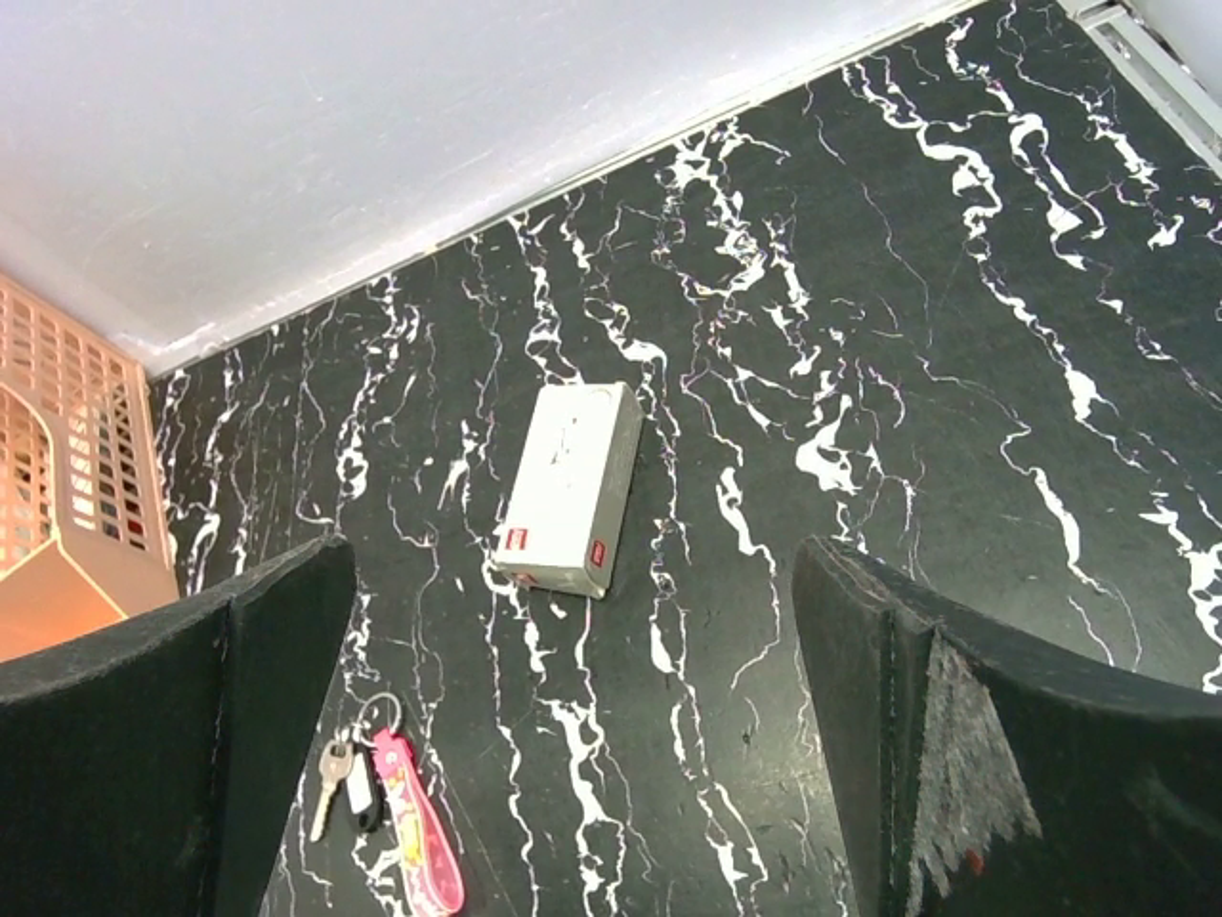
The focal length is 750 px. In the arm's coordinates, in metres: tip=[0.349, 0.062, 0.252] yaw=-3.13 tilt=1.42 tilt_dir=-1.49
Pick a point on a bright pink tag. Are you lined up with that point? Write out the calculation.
Bright pink tag: at (430, 868)
Where the gripper would land, going straight down: (794, 744)
Gap right in the picture: about -0.187 m
Gap up in the picture: about -0.046 m
Picture right, in the arm's axes = (cos(yaw), sin(yaw)) = (cos(-3.13), sin(-3.13)) = (-1.000, -0.012)
Picture up, in the arm's axes = (-sin(yaw), cos(yaw)) = (0.012, -1.000)
Move = gap right * picture right + gap up * picture up = -0.187 * (-1.000, -0.012) + (-0.046) * (0.012, -1.000) = (0.186, 0.048) m
New position = tip + move = (0.349, 0.062) + (0.186, 0.048) = (0.535, 0.110) m
Distance to move = sqrt(0.186^2 + 0.048^2) = 0.192 m
Lined up (within 0.02 m)? 0.192 >= 0.02, so no
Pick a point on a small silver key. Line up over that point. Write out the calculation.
Small silver key: at (337, 755)
Where the gripper would land, going straight down: (794, 744)
Gap right in the picture: about -0.256 m
Gap up in the picture: about 0.012 m
Picture right, in the arm's axes = (cos(yaw), sin(yaw)) = (cos(-3.13), sin(-3.13)) = (-1.000, -0.012)
Picture up, in the arm's axes = (-sin(yaw), cos(yaw)) = (0.012, -1.000)
Move = gap right * picture right + gap up * picture up = -0.256 * (-1.000, -0.012) + 0.012 * (0.012, -1.000) = (0.256, -0.009) m
New position = tip + move = (0.349, 0.062) + (0.256, -0.009) = (0.605, 0.053) m
Distance to move = sqrt(0.256^2 + (-0.009)^2) = 0.256 m
Lined up before the move (within 0.02 m)? 0.256 >= 0.02, so no
